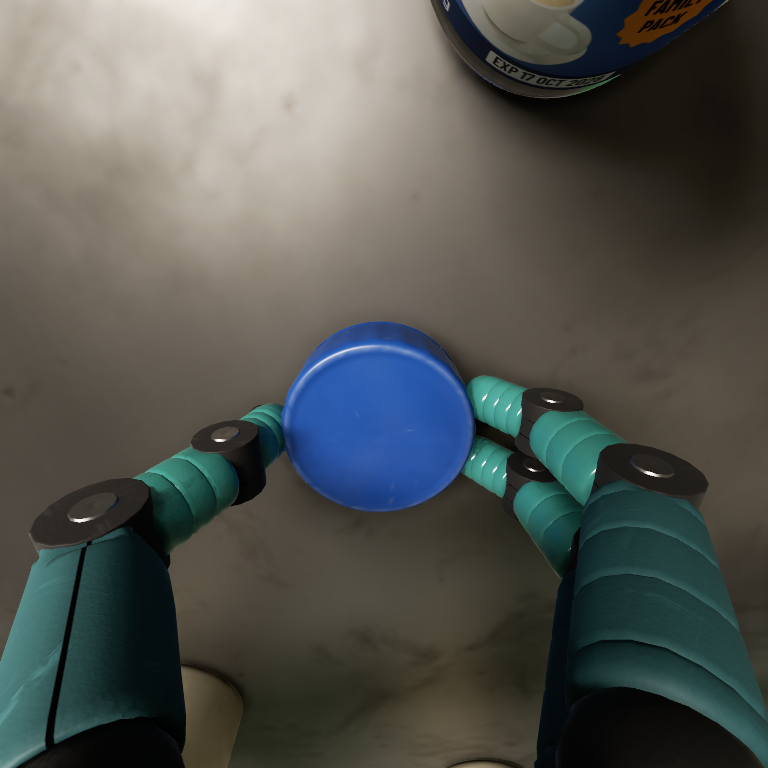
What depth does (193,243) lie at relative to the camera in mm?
127

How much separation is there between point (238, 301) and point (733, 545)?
259 mm

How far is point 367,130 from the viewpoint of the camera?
0.373ft

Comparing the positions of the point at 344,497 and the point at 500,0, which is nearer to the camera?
the point at 500,0

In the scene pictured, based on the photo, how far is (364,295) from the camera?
0.133 m

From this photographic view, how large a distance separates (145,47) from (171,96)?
1.3cm

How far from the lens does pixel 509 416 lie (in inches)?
4.15

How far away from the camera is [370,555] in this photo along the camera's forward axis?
0.183 m

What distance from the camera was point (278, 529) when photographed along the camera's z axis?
0.580 ft

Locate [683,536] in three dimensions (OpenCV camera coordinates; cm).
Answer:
(4.5, 2.3, 5.3)

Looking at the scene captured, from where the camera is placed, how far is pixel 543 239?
0.125 metres

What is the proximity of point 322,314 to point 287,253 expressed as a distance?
0.081 ft

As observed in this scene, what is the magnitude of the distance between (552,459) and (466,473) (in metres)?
0.041

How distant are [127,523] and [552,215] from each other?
14.8 centimetres

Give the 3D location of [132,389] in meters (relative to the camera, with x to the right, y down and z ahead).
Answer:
(-0.105, 0.002, 0.149)

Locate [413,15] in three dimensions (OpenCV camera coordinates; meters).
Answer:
(0.009, -0.107, 0.103)

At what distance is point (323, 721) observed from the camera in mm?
240

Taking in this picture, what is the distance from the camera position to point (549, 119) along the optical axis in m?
0.112

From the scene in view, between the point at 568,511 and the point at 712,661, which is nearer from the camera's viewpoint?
the point at 712,661

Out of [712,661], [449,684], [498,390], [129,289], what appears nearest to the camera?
[712,661]

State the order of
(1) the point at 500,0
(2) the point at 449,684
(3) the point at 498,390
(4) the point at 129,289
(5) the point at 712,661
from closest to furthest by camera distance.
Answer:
1. (5) the point at 712,661
2. (1) the point at 500,0
3. (3) the point at 498,390
4. (4) the point at 129,289
5. (2) the point at 449,684

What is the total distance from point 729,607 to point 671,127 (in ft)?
0.449

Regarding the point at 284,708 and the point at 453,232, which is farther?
the point at 284,708
